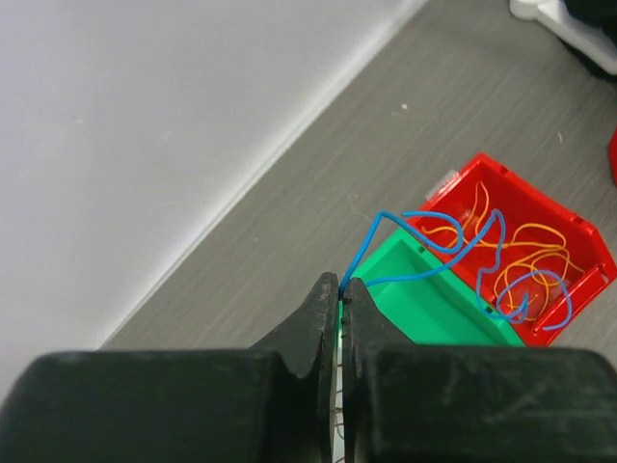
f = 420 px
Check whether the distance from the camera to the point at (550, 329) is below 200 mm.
Nope.

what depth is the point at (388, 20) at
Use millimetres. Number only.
654

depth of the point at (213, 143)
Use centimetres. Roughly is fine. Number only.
57

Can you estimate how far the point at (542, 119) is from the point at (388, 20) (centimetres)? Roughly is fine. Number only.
30

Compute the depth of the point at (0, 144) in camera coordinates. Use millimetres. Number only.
417

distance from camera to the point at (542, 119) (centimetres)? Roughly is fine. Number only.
50

